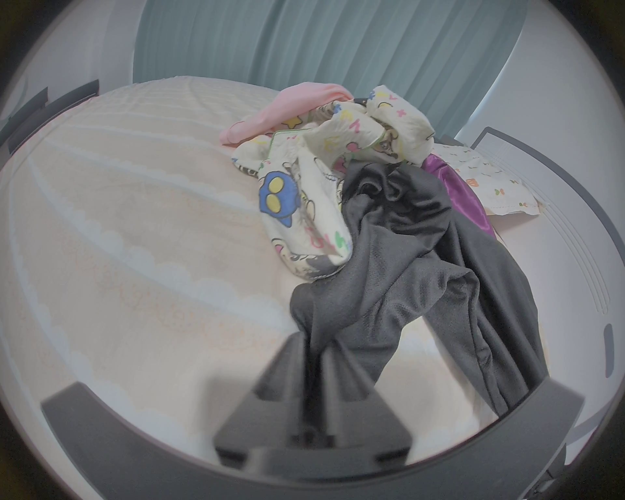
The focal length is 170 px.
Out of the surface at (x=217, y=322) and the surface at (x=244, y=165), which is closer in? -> The surface at (x=217, y=322) is nearer the lens.
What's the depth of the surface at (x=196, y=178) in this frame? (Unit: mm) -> The depth is 128 millimetres.
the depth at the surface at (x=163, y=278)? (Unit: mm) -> That's 77 millimetres.
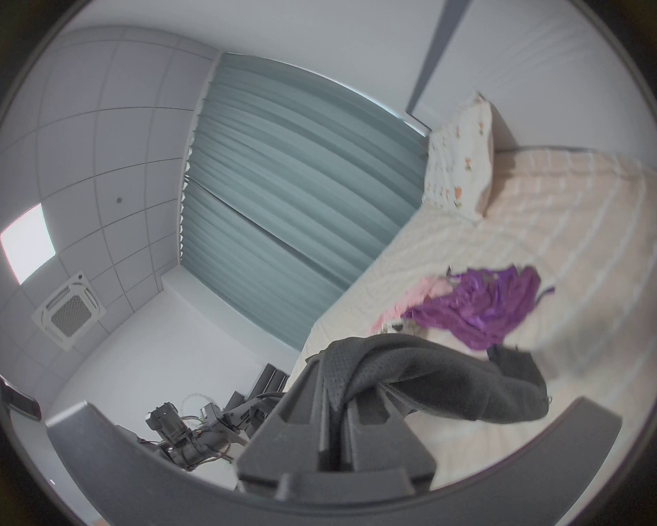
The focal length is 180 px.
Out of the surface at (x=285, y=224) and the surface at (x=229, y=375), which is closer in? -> The surface at (x=285, y=224) is nearer the lens.
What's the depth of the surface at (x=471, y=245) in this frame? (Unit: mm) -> The depth is 459 millimetres.
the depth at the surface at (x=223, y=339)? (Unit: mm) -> That's 2556 millimetres.
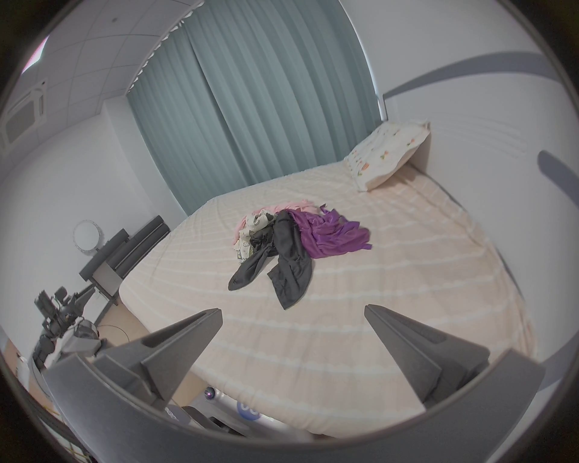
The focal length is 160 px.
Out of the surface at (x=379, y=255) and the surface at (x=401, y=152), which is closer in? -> The surface at (x=379, y=255) is nearer the lens.
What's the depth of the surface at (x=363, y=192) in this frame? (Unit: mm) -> The depth is 655 millimetres.
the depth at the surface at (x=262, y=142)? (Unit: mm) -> That's 1574 millimetres.
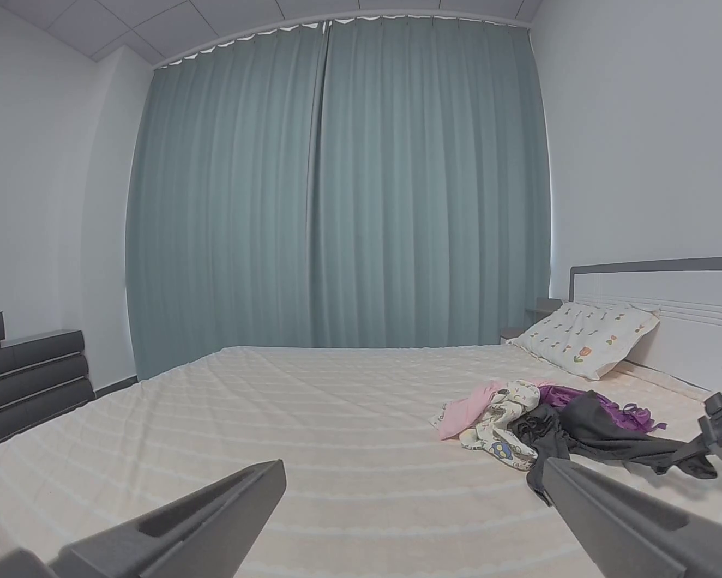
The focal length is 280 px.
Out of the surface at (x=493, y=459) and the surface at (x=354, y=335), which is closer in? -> The surface at (x=493, y=459) is nearer the lens.
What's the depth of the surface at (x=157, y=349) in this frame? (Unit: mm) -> The depth is 2143 millimetres.
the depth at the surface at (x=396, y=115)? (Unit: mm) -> That's 1823 millimetres.
